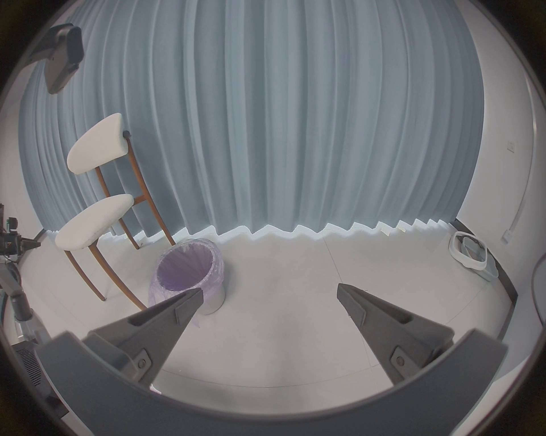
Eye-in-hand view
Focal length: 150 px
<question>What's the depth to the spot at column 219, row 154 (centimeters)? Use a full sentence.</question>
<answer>Along the camera's viewing axis, the spot at column 219, row 154 is 65 centimetres out.</answer>
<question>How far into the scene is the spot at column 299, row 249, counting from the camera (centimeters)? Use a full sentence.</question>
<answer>The distance between the camera and the spot at column 299, row 249 comes out to 79 centimetres.</answer>
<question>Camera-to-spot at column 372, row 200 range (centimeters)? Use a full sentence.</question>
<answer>From where the picture was taken, the spot at column 372, row 200 is about 79 centimetres away.</answer>
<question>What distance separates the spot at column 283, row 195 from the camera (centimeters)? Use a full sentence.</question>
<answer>The spot at column 283, row 195 has a depth from the camera of 80 centimetres.</answer>
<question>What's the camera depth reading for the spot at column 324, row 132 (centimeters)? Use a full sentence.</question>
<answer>From where the picture was taken, the spot at column 324, row 132 is about 60 centimetres away.</answer>
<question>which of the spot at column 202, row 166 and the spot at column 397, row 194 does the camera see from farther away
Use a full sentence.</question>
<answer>Of the pair the spot at column 202, row 166 and the spot at column 397, row 194, the one farther out is the spot at column 397, row 194.</answer>
